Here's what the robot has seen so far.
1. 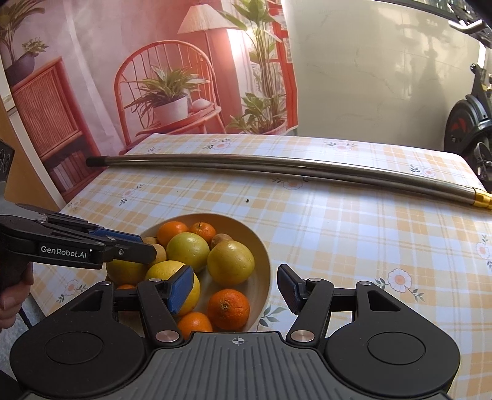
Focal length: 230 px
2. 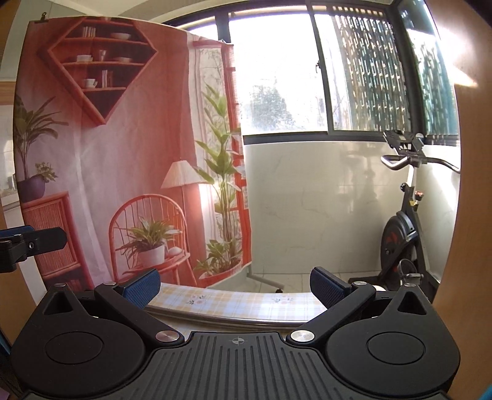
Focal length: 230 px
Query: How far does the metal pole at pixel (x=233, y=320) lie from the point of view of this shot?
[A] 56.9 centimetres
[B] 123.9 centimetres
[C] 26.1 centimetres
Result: [A] 56.9 centimetres
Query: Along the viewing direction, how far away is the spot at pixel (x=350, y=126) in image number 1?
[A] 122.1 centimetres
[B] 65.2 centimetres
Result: [A] 122.1 centimetres
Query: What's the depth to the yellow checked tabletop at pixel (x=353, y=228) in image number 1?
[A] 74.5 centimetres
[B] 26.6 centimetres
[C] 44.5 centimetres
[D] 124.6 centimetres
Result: [B] 26.6 centimetres
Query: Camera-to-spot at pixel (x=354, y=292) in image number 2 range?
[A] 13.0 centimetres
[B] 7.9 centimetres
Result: [B] 7.9 centimetres
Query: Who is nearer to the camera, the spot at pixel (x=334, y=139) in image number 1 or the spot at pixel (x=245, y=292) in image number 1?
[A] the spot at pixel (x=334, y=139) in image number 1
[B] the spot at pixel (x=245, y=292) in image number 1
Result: [B] the spot at pixel (x=245, y=292) in image number 1
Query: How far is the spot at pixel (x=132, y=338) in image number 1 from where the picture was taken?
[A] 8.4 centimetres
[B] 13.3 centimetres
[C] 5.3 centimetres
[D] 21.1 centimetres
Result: [C] 5.3 centimetres
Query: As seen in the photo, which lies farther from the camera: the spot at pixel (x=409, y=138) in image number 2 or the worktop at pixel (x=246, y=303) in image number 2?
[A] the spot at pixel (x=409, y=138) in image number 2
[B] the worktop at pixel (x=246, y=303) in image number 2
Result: [A] the spot at pixel (x=409, y=138) in image number 2
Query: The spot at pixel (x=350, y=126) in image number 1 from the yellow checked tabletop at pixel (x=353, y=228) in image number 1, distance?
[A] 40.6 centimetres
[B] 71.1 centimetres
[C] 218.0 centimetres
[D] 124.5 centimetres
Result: [D] 124.5 centimetres
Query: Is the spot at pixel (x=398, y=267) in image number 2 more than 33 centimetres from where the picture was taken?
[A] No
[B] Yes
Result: [B] Yes
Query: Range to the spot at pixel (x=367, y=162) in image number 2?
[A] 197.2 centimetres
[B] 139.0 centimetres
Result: [B] 139.0 centimetres
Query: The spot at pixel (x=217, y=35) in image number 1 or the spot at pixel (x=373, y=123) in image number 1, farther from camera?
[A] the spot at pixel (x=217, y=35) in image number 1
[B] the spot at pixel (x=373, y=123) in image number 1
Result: [B] the spot at pixel (x=373, y=123) in image number 1
